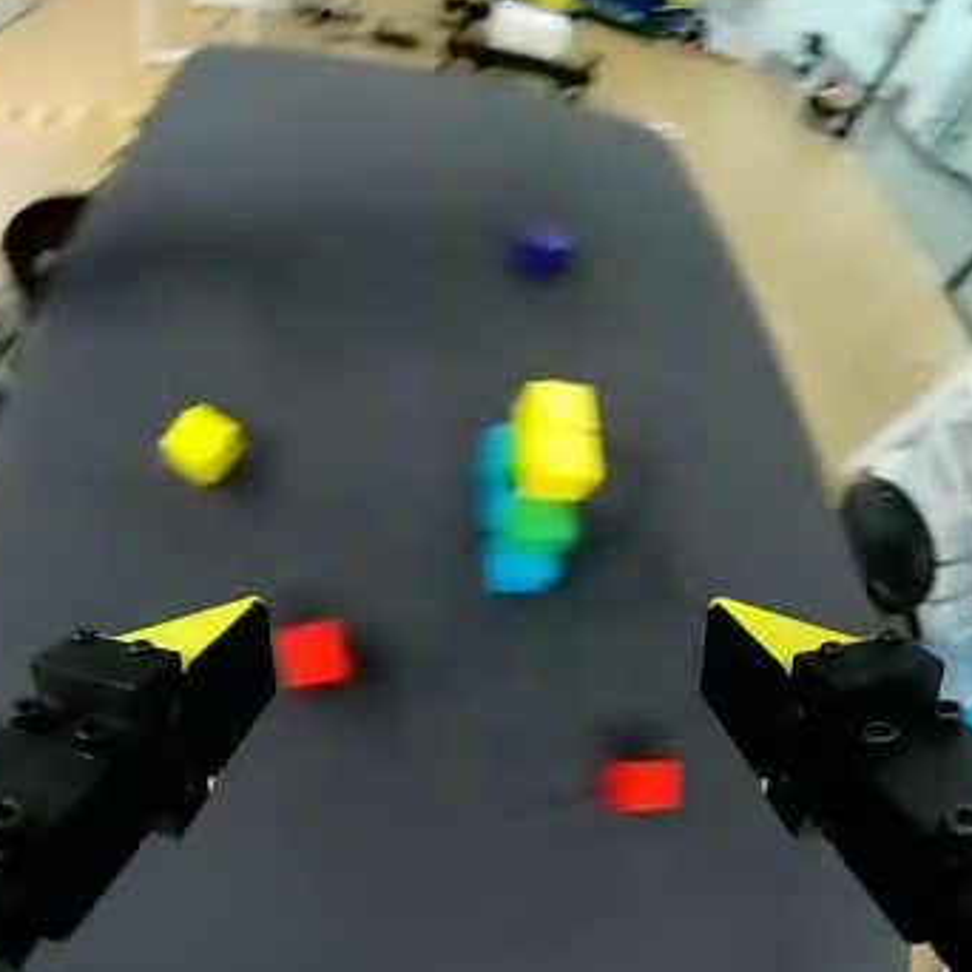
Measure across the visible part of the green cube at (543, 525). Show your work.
Real size ≈ 4.4 cm
Edge pixels: (502, 520), (578, 530)
Size in the image = √((578 - 502)² + (530 - 520)²) = 77 px
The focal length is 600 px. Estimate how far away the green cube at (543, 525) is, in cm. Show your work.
Depth = focal length · real size / size in the image = 600 · 4.4 / 77 = 34.3 cm
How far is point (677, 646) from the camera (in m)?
0.368
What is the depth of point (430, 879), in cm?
24.5
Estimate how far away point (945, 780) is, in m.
0.044
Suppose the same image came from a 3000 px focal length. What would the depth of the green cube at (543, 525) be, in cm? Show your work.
Depth = focal length · real size / size in the image = 3000 · 4.4 / 77 = 171.4 cm
